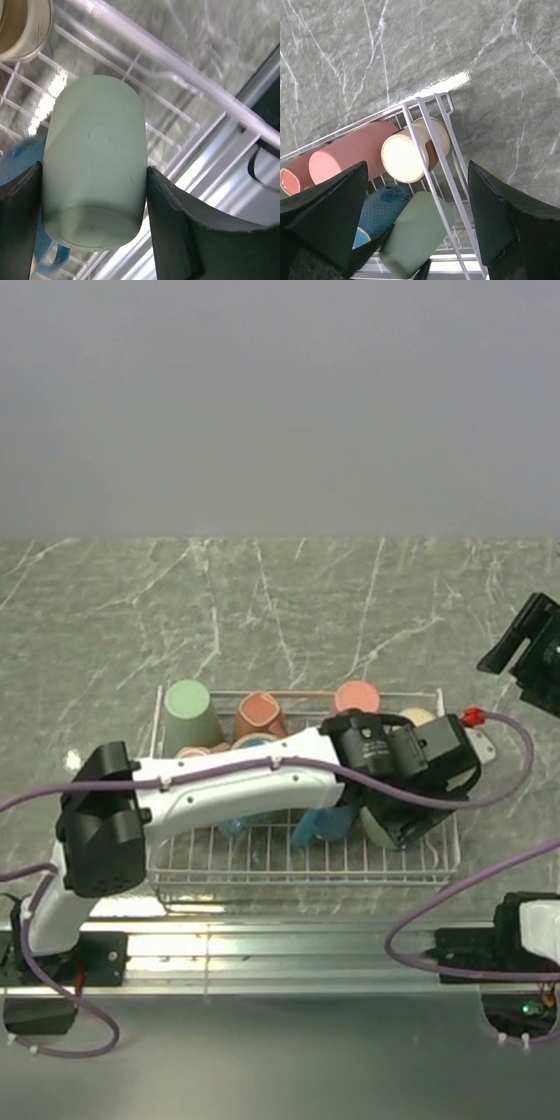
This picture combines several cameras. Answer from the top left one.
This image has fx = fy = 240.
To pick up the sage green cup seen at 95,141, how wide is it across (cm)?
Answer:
5.8 cm
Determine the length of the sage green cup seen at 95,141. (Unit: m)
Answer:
0.108 m
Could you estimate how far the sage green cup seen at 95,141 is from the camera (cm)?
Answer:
12.3 cm
